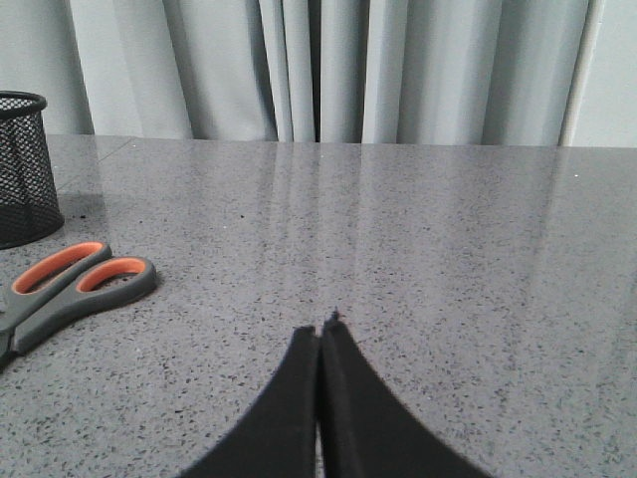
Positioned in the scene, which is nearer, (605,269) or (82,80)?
(605,269)

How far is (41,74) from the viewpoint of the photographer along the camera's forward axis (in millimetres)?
628

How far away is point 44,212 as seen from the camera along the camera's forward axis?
0.366 meters

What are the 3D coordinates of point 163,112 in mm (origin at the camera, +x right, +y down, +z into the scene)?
(-207, -153, 640)

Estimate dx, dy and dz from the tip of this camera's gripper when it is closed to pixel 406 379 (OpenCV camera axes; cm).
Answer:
(4.0, 4.0, 11.6)

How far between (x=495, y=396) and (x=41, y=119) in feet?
1.135

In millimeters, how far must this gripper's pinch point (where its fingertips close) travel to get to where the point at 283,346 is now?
142

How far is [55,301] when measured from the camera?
271 mm

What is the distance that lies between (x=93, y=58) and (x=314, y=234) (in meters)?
0.425

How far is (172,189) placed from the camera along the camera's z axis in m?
0.471

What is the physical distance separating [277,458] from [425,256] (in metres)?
0.297

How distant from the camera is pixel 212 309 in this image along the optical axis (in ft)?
0.933

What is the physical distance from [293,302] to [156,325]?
0.255 ft

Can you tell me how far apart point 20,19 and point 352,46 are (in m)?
0.410

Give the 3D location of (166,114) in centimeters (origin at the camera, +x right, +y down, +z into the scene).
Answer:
(-20.4, -15.0, 64.3)

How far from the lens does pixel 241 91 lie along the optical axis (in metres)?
0.665

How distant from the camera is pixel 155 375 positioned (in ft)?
0.764

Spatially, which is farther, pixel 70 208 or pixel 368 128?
pixel 368 128

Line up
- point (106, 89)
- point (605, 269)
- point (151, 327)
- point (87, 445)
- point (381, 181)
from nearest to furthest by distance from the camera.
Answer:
point (87, 445)
point (151, 327)
point (605, 269)
point (381, 181)
point (106, 89)

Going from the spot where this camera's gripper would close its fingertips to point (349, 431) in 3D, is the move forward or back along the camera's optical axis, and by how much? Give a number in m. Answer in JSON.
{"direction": "back", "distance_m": 0.046}

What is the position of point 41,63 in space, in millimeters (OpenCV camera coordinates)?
(-356, -210, 624)

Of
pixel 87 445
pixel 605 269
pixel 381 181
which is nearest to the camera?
pixel 87 445

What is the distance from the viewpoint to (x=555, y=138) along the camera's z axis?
0.666m

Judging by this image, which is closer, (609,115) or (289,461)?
(289,461)

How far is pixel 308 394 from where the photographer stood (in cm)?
8.2

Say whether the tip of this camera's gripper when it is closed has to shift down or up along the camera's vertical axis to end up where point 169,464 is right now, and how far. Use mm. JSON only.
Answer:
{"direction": "down", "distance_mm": 59}

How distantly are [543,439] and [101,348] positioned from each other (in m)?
0.212
